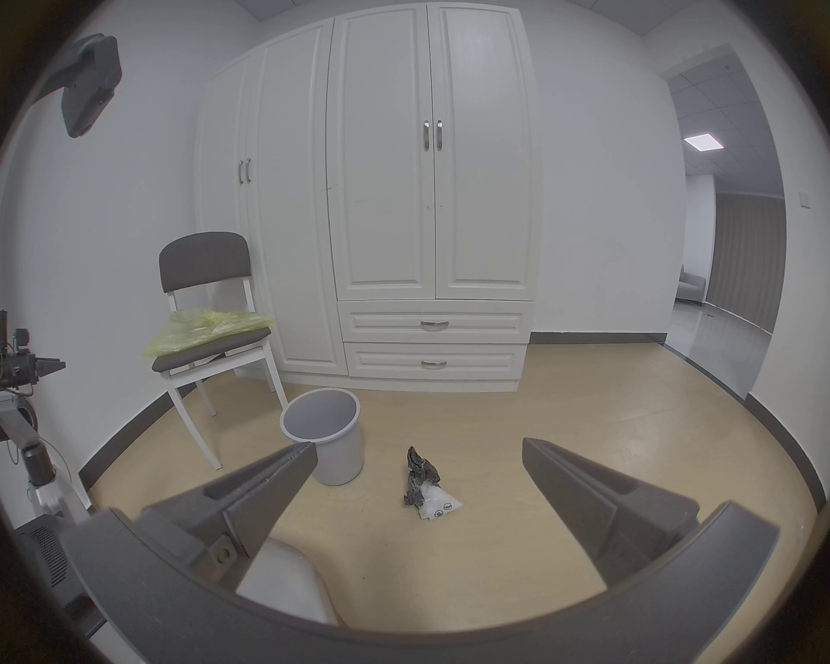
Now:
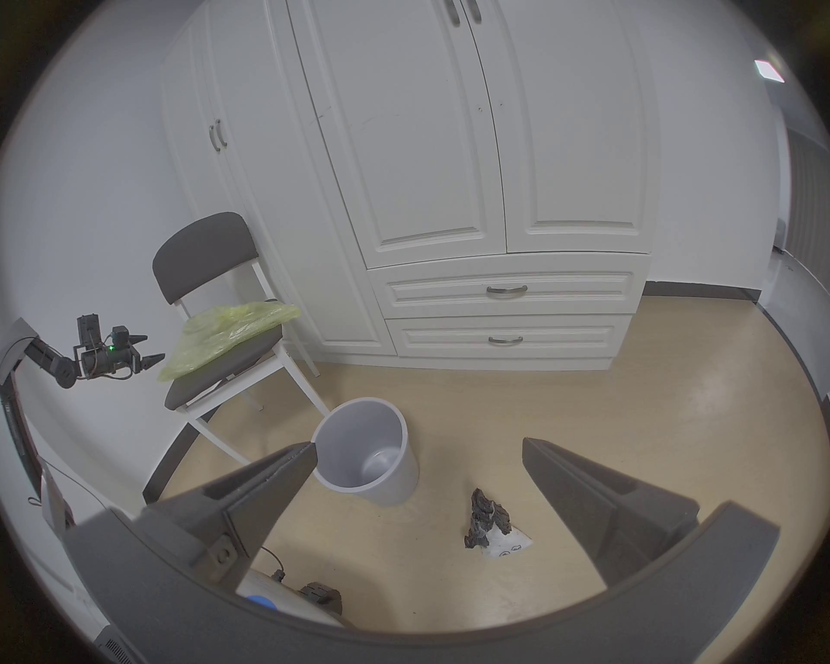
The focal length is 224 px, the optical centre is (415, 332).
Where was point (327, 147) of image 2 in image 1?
[328, 210]
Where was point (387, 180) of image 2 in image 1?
[364, 242]
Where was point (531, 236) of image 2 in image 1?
[452, 288]
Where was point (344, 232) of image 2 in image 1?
[326, 271]
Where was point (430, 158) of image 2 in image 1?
[394, 232]
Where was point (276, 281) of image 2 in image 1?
[258, 300]
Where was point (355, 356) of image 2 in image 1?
[311, 376]
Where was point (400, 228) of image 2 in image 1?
[367, 275]
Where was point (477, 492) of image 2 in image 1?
[411, 449]
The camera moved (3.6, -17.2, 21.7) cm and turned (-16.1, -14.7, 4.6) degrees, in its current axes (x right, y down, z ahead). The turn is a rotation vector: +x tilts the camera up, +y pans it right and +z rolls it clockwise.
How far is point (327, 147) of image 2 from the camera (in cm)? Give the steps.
Same point in image 1: (328, 210)
Lens distortion: too large to triangulate
Estimated depth: about 44.3 cm
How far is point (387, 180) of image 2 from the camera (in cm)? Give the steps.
Same point in image 1: (364, 242)
Lens distortion: too large to triangulate
Estimated depth: about 47.7 cm
